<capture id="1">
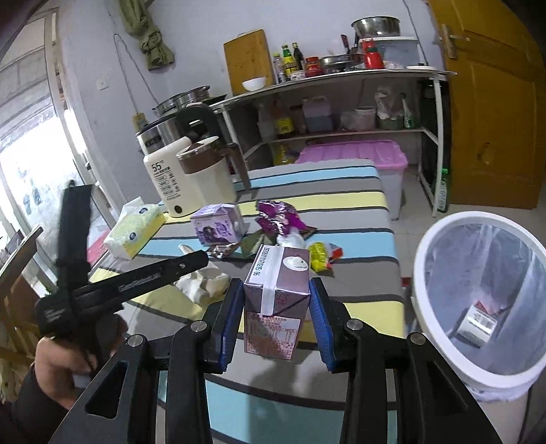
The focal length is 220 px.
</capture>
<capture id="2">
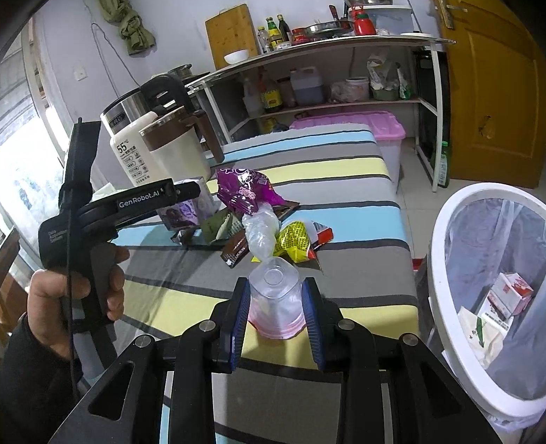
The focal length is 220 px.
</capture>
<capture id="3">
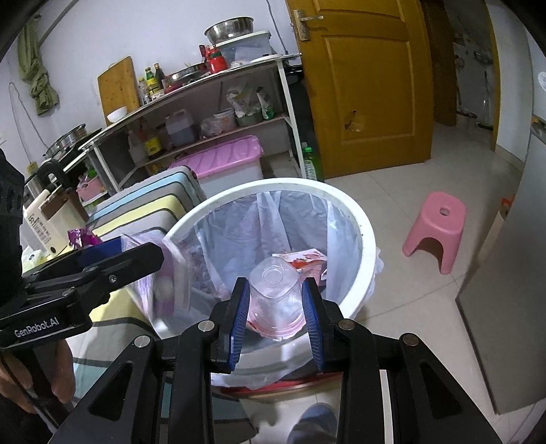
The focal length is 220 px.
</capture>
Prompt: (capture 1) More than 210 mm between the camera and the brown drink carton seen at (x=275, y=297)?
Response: No.

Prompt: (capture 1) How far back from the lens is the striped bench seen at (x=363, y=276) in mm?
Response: 208 mm.

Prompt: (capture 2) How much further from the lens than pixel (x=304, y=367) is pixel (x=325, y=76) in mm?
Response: 893 mm.

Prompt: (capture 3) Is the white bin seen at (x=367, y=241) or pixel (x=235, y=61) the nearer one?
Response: The white bin seen at (x=367, y=241).

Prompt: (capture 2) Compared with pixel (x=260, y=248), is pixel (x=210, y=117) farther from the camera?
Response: Yes.

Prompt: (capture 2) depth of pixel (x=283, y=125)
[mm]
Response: 1207 mm.

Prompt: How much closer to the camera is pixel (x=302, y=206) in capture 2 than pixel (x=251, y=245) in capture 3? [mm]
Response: 103 mm.

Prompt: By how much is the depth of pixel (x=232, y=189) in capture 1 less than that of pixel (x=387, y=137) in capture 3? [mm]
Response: 661 mm.

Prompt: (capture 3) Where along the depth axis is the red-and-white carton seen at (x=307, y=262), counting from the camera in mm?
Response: 281 mm.

